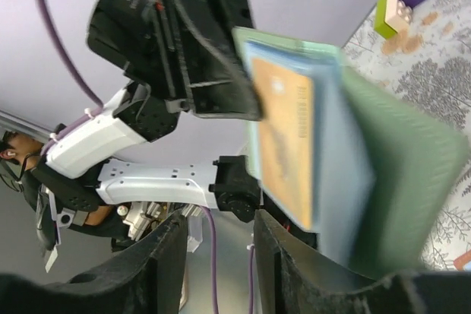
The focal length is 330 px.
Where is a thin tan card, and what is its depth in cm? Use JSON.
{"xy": [284, 88], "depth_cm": 15.7}
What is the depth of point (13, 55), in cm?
67.5
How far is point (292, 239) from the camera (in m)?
0.104
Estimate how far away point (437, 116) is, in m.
0.386
